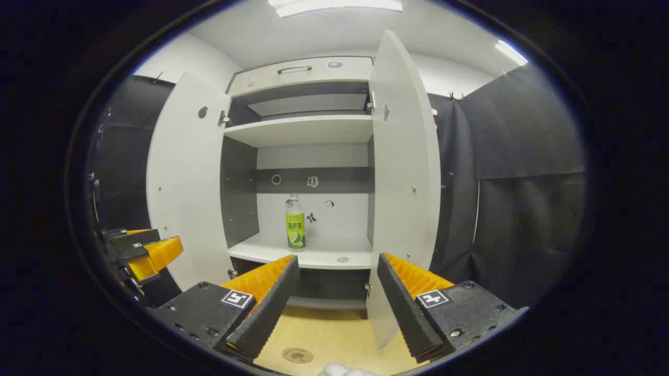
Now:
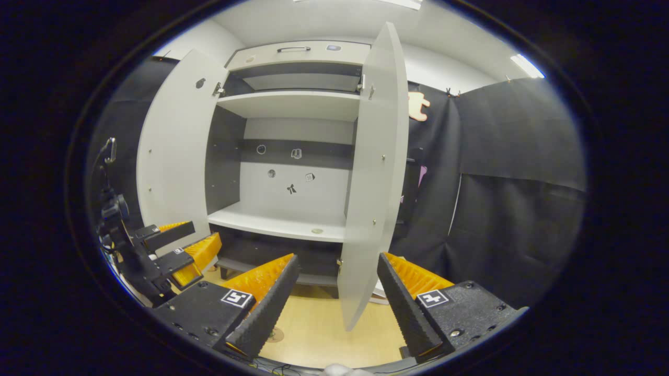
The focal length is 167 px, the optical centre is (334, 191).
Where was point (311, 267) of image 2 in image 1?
[338, 294]
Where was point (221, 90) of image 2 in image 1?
[227, 118]
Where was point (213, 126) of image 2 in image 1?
[224, 157]
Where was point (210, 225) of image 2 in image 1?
[231, 259]
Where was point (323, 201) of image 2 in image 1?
[346, 227]
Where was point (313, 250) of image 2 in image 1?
[340, 279]
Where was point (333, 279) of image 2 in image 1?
[361, 302]
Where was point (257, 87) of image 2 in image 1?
[264, 114]
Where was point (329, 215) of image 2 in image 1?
[353, 243]
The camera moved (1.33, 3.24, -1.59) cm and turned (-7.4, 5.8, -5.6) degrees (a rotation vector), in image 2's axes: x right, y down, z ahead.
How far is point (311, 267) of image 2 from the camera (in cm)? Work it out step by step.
Match in image 1: (338, 294)
Lens distortion: too large to triangulate
Estimated depth ≈ 63.8 cm
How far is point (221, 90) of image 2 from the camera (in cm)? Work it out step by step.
Match in image 1: (227, 118)
Lens distortion: too large to triangulate
Estimated depth ≈ 35.7 cm
